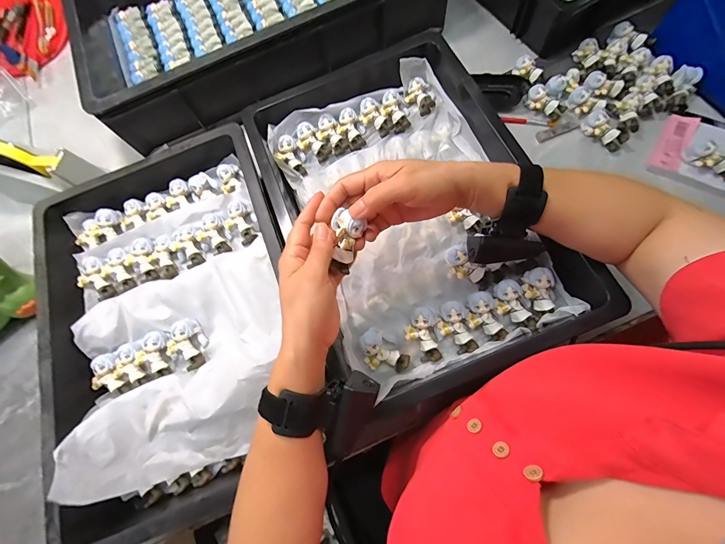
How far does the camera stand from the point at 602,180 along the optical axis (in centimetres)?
29.2

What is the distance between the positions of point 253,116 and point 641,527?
528mm

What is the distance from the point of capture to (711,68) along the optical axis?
0.42m

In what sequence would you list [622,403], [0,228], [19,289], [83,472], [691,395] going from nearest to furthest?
[691,395], [622,403], [83,472], [19,289], [0,228]

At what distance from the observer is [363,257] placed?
1.394 ft

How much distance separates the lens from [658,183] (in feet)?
1.43

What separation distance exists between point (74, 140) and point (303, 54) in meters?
0.46

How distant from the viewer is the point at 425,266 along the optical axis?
1.378 feet

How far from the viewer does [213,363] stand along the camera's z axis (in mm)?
394

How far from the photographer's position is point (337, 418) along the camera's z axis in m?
0.28

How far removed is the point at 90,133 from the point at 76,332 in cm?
41.2

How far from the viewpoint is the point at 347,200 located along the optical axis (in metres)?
0.31

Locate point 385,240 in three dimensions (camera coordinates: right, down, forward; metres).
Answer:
(0.032, -0.042, 0.425)

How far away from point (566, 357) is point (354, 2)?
1.713 ft

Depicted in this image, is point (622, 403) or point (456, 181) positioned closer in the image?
point (622, 403)

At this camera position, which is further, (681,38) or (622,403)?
(681,38)

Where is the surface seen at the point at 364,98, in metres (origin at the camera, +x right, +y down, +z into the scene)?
(0.002, -0.263, 0.478)

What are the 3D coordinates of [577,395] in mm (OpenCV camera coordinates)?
(145, 84, 214)

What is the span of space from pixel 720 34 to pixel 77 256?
0.90 meters

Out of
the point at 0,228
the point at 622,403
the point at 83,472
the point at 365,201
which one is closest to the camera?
the point at 622,403

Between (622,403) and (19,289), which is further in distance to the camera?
(19,289)

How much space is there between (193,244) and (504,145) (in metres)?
0.43

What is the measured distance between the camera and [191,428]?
0.36 meters
